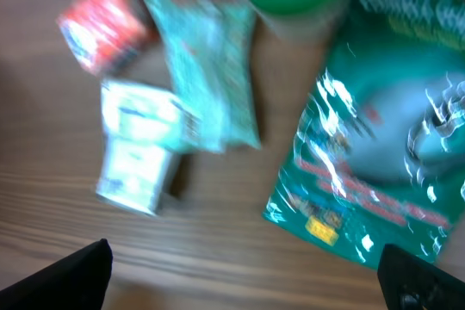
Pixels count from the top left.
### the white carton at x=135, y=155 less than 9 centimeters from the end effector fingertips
Nope

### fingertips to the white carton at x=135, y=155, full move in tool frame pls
Left: 10.4 centimeters, down: 4.0 centimeters and forward: 16.7 centimeters

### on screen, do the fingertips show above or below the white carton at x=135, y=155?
Below

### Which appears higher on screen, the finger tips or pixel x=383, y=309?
The finger tips

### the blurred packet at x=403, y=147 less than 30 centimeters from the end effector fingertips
Yep

